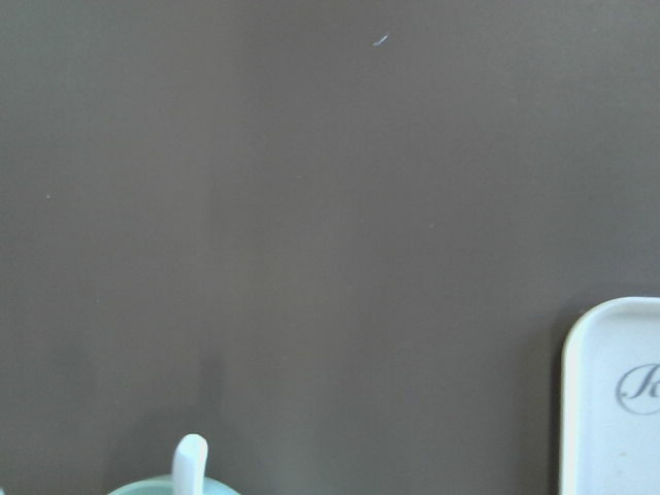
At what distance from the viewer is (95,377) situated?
1.153ft

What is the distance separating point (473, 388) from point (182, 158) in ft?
0.82

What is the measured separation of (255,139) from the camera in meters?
0.33

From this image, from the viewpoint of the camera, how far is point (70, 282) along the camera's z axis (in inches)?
14.29

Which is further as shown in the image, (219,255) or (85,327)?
(85,327)

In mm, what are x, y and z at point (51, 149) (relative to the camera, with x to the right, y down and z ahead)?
(-222, -77, 376)

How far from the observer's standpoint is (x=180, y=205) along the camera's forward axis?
1.120 ft

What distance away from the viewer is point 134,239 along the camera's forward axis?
0.35 metres

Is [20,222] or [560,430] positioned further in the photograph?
[20,222]

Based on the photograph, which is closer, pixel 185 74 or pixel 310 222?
pixel 310 222

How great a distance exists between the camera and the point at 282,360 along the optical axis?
12.34 inches

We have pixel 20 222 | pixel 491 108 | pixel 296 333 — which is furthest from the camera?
pixel 20 222

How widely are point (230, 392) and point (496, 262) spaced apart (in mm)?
192

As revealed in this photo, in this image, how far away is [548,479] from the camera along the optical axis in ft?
0.88

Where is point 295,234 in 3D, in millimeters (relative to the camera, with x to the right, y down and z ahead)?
(-24, -8, 317)

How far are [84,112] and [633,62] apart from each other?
1.238ft

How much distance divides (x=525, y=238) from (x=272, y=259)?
0.16 meters

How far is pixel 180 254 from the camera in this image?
339 millimetres

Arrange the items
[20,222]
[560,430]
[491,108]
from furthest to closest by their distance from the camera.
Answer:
[20,222], [491,108], [560,430]

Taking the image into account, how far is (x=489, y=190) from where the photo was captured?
286mm

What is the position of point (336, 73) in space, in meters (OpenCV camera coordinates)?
(0.004, -0.114, 0.316)

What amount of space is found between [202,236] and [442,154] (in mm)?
172

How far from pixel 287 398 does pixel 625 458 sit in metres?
0.20
